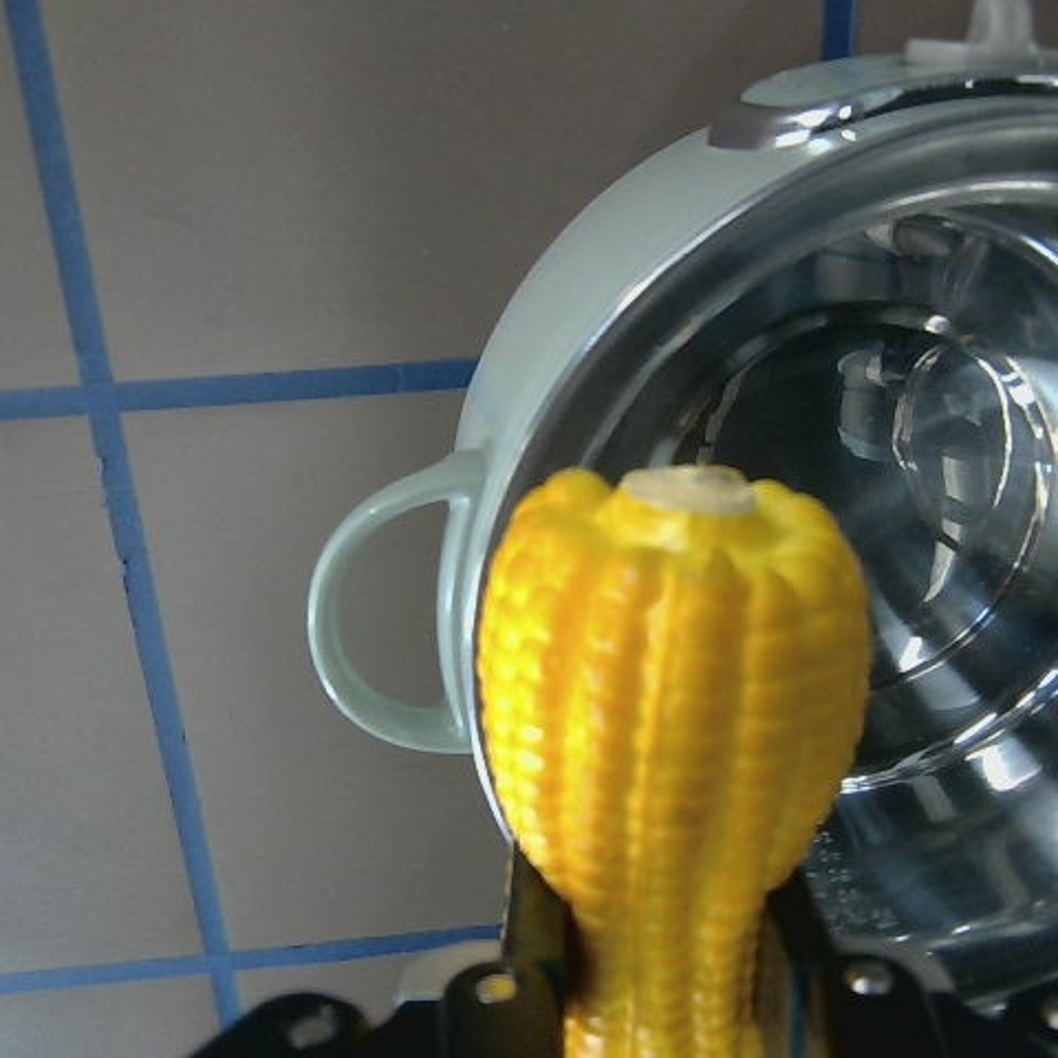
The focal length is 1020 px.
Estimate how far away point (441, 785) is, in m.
0.393
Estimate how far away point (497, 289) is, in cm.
32.6
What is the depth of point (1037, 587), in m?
0.314
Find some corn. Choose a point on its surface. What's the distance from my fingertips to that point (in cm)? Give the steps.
Where the fingertips would meet: at (649, 898), depth ≈ 16.0 cm
Corn: at (671, 728), depth ≈ 11.7 cm
Forward = object depth - fingertip depth = 11.7 - 16.0 = -4.3 cm
Right of the fingertips ≈ -0.1 cm
Down from the fingertips ≈ -3.5 cm
Total distance = sqrt(forward^2 + right^2 + down^2) = sqrt((-4.3)^2 + (-0.1)^2 + (-3.5)^2) = 5.5 cm
